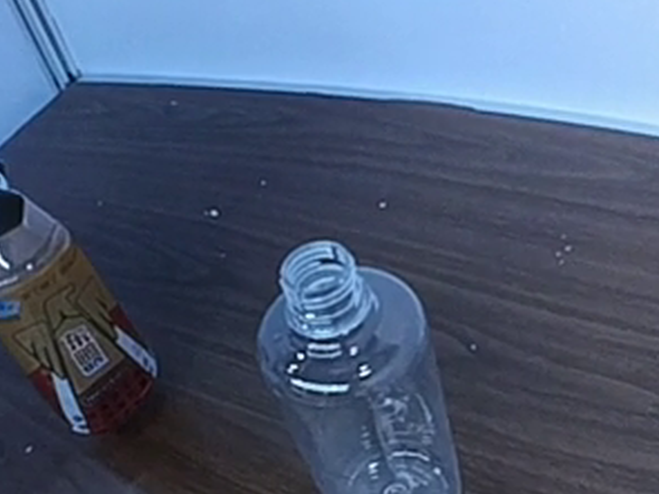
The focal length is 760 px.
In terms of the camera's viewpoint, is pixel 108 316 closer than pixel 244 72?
Yes

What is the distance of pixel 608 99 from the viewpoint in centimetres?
57.8

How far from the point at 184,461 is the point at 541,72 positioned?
409mm

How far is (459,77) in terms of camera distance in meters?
0.643

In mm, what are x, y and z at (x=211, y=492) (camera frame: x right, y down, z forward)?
(-67, 138, 409)

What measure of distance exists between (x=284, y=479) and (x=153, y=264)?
23.3 centimetres

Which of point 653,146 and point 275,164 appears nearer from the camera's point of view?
point 653,146

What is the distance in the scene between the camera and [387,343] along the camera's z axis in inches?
10.88

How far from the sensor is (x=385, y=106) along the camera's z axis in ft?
2.174

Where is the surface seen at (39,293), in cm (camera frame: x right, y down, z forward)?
(-14.4, 2.2, 35.7)

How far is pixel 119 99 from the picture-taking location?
81.1 cm

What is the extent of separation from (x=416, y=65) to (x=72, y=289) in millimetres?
397

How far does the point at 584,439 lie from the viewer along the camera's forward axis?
378 millimetres

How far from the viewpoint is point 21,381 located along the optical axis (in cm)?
51.6

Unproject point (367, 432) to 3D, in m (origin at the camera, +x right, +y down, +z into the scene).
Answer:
(0.015, 0.072, 0.290)

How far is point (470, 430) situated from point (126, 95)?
1.895ft

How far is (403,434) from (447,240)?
0.235 metres

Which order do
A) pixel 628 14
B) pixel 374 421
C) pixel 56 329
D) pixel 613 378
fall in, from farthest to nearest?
pixel 628 14 → pixel 613 378 → pixel 56 329 → pixel 374 421

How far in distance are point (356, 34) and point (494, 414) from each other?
1.295 ft

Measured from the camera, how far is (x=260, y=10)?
2.314ft

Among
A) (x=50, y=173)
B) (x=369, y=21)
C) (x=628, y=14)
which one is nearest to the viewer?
(x=628, y=14)

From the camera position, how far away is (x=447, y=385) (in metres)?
0.426

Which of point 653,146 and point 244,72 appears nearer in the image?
point 653,146
